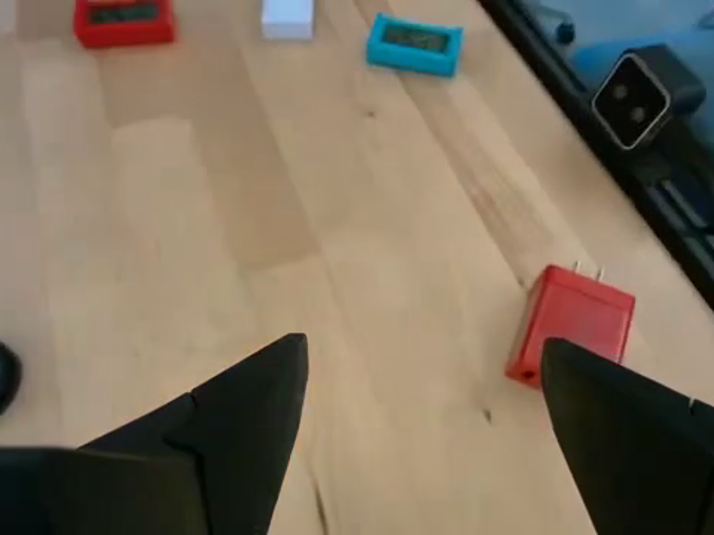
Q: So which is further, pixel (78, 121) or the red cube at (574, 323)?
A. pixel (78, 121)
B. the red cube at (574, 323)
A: A.
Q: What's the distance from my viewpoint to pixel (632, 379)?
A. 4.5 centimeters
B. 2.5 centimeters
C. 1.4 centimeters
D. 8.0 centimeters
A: D.
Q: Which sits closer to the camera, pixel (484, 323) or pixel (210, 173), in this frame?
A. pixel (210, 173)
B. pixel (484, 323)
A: B.
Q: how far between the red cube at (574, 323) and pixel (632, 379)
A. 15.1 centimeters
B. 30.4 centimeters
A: A.
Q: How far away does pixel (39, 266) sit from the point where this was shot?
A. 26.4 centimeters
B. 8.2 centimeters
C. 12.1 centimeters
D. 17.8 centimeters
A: A.
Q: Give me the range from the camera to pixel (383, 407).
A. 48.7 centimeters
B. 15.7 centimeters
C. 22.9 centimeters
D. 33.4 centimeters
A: C.
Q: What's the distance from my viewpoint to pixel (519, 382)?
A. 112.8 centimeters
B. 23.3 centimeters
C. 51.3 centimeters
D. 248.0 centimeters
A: B.
